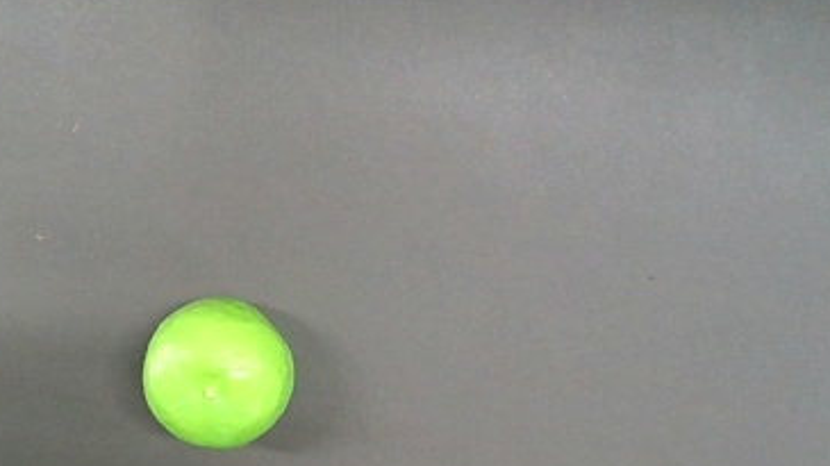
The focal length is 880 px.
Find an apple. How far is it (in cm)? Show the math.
Position in the image: (219, 373)
Edge pixels: (142, 373), (294, 373)
Size in pixels = 294 − 142 = 152 px
Physical size ≈ 7.5 cm
Depth = focal length × physical size / size in pixels = 880 × 7.5 / 152 = 43.4 cm
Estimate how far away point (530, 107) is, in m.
0.468
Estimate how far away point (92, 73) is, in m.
0.466
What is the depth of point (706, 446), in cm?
50.1
